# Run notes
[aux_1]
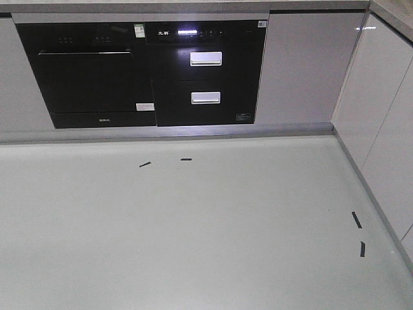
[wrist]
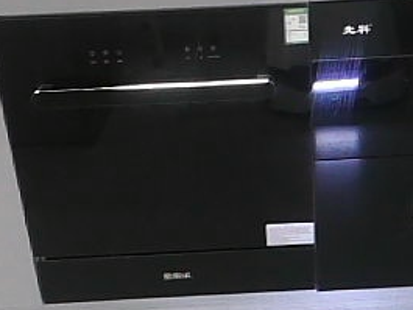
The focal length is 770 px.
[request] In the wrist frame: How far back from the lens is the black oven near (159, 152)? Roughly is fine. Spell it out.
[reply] Five feet.
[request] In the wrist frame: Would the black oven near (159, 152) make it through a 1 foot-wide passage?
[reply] No.
